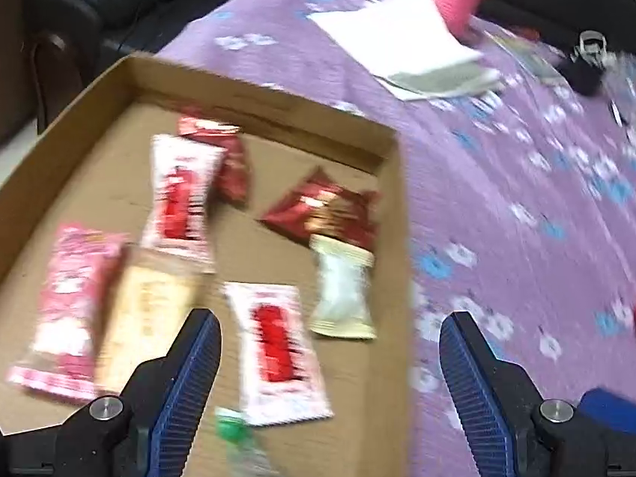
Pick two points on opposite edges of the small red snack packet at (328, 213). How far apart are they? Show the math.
True span ~ 5.7 cm
Edge pixels: (286, 194), (375, 235)
Span in pixels = sqrt((375 - 286)**2 + (235 - 194)**2) = 98 px
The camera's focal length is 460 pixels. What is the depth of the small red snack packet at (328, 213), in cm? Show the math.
Distance from the camera = focal length * true span / span in pixels = 460 * 5.7 / 98 = 26.8 cm
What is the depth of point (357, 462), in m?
0.188
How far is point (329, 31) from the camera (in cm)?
50.0
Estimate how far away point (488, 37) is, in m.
0.623
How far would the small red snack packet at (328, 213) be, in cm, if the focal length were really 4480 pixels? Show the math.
Distance from the camera = focal length * true span / span in pixels = 4480 * 5.7 / 98 = 260.6 cm
